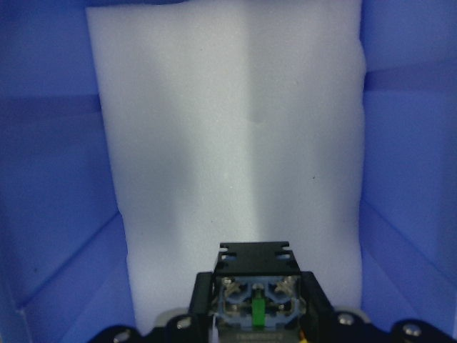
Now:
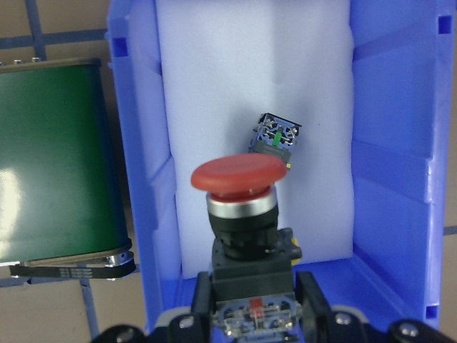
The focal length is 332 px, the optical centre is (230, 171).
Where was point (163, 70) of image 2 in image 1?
[99, 106]
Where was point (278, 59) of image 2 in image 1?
[256, 90]
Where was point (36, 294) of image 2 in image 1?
out of view
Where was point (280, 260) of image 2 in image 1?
moved
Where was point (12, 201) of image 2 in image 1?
out of view
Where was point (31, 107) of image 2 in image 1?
out of view
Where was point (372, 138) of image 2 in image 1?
[386, 207]
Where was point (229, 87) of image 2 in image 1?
[189, 128]
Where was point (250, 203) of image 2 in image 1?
out of view
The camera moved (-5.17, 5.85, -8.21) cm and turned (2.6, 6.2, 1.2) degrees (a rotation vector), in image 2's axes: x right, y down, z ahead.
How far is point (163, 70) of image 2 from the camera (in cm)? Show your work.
Same point in image 1: (99, 106)
Lens distortion: small
Without the rotation = (99, 106) rotated by (-2.6, -6.2, -1.2) degrees = (55, 122)
Disparity in x = 55 - 163 = -108 px
Pixels from centre = 55 - 230 = -175 px
Depth = (focal length * move right - pixels from centre * move ahead) / disparity = (332 * (-5.17) - (-175) * (-8.21)) / (-108) = (-1716.44 - 1436.75) / (-108) = -3153.19 / (-108) = 29.2 cm
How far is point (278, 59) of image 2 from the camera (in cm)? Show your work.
Same point in image 1: (256, 90)
Lens distortion: small
Without the rotation = (256, 90) rotated by (-2.6, -6.2, -1.2) degrees = (218, 106)
Disparity in x = 218 - 278 = -60 px
Pixels from centre = 218 - 230 = -12 px
Depth = (focal length * move right - pixels from centre * move ahead) / disparity = (332 * (-5.17) - (-12) * (-8.21)) / (-60) = (-1716.44 - 98.52) / (-60) = -1814.96 / (-60) = 30.2 cm
